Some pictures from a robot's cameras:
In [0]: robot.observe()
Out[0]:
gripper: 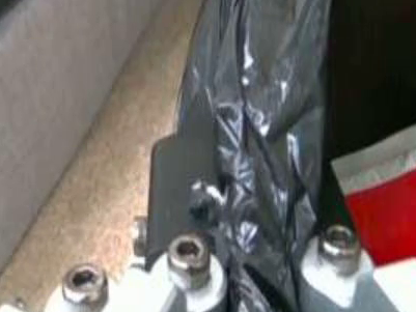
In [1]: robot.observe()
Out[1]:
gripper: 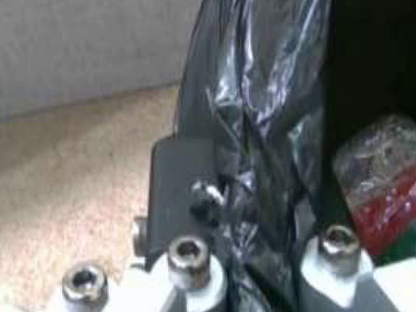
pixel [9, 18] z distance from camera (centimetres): 52.3
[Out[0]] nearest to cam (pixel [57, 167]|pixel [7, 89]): pixel [7, 89]
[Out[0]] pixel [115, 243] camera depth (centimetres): 52.2
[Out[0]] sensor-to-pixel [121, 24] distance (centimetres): 62.8
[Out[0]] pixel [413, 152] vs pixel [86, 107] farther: pixel [86, 107]
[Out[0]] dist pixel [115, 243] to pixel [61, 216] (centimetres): 7.6
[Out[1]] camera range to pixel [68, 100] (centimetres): 60.8
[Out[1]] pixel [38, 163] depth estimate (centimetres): 57.6
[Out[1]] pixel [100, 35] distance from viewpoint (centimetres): 55.1
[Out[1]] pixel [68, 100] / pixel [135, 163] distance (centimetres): 12.1
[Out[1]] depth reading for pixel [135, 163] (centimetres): 55.6
